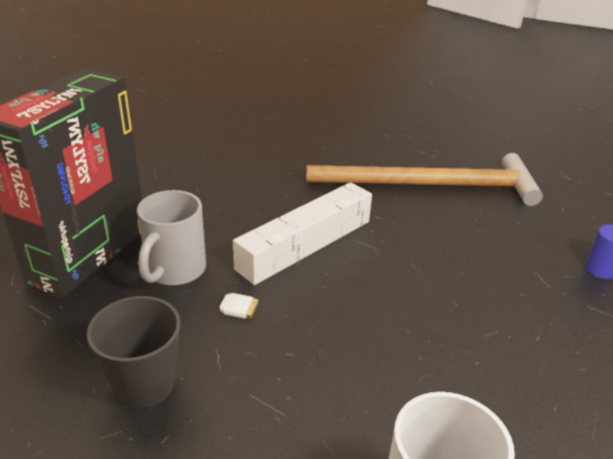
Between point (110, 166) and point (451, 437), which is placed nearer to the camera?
point (451, 437)

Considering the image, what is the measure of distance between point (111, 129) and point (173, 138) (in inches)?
13.48

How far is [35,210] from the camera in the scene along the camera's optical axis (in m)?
0.611

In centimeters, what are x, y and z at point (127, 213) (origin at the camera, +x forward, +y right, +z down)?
(74.8, -22.5, -2.0)

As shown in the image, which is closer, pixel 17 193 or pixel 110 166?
pixel 17 193

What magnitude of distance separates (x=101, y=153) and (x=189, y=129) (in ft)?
1.264

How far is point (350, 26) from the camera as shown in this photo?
156.9 cm

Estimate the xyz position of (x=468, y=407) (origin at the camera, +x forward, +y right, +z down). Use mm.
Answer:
(448, 120, 132)

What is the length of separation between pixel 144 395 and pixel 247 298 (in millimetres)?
172

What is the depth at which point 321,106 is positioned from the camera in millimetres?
1143

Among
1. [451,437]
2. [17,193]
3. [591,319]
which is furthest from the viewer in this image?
[591,319]

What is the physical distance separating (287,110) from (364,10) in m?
0.726

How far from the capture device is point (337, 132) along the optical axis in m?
1.054

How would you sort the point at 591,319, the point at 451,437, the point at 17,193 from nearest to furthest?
the point at 451,437 → the point at 17,193 → the point at 591,319

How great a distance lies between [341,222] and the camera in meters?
0.782

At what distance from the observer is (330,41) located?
1.462 meters

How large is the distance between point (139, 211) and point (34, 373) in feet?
0.664

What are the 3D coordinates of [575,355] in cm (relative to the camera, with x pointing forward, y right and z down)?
(63.9, 28.1, 13.2)

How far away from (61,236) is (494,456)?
48.3 cm

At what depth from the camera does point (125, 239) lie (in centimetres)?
75.9

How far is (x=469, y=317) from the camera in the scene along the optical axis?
0.680 metres

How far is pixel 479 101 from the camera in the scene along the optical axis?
1184 mm
